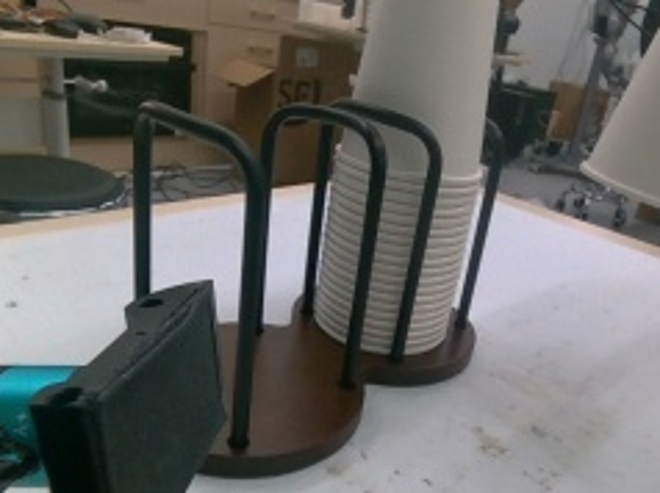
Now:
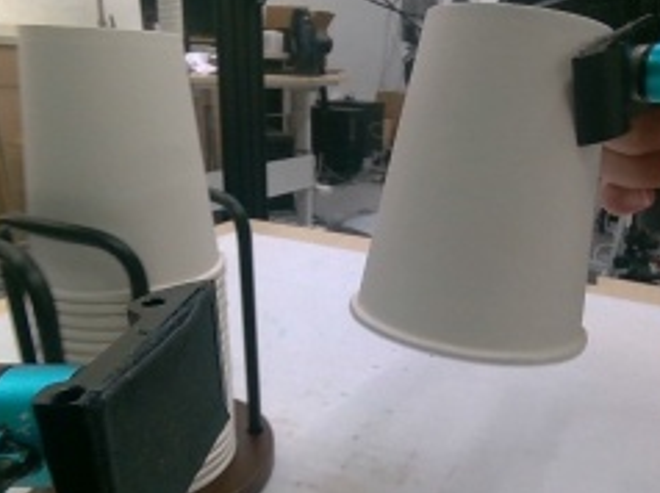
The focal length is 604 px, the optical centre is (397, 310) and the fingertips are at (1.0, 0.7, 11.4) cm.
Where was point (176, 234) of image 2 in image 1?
[461, 136]
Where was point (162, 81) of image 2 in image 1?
[484, 11]
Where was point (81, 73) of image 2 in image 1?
out of view
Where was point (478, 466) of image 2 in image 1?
[643, 403]
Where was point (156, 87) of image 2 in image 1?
[480, 14]
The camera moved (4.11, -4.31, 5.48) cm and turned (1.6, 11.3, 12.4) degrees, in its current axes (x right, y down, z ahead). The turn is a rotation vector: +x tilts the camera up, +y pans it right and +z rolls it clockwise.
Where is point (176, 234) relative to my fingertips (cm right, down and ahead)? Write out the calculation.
Same point in image 1: (461, 136)
Lens distortion: small
With the camera's turn undone = (461, 136) rotated by (-1.6, -11.3, -12.4) degrees = (305, 157)
Shift in x = 305 - 176 = 129 px
Pixels from centre = 305 - 397 = -92 px
Depth = (focal length · move right - pixels from centre · move ahead) / shift = (604 · 4.11 - (-92) · 5.48) / 129 = (2482.44 - (-504.16)) / 129 = 2986.6 / 129 = 23.2 cm
Right of the camera = (x - centre x) · depth / focal length = (176 - 397) · 23.2 / 604 = -8.5 cm
Down from the camera = (y - centre y) · depth / focal length = (234 - 310) · 23.2 / 604 = -2.9 cm
From the fingertips = (right, down, depth) - fingertips = (-8.5, -2.9, 23.2) - (1.0, 0.7, 11.4) = (-9.5, -3.6, 11.8) cm
Is that point where the fingertips would close? no
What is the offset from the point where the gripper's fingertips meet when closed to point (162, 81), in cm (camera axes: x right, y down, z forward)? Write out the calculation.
Same point in image 1: (484, 11)
Lens distortion: small
With the camera's turn undone = (484, 11) rotated by (-1.6, -11.3, -12.4) degrees = (301, 32)
Shift in x = 301 - 162 = 139 px
Pixels from centre = 301 - 397 = -96 px
Depth = (focal length · move right - pixels from centre · move ahead) / shift = (604 · 4.11 - (-96) · 5.48) / 139 = (2482.44 - (-526.08)) / 139 = 3008.52 / 139 = 21.6 cm
Right of the camera = (x - centre x) · depth / focal length = (162 - 397) · 21.6 / 604 = -8.4 cm
Down from the camera = (y - centre y) · depth / focal length = (81 - 310) · 21.6 / 604 = -8.2 cm
From the fingertips = (right, down, depth) - fingertips = (-8.4, -8.2, 21.6) - (1.0, 0.7, 11.4) = (-9.4, -8.9, 10.2) cm
Is that point where the fingertips would close? no
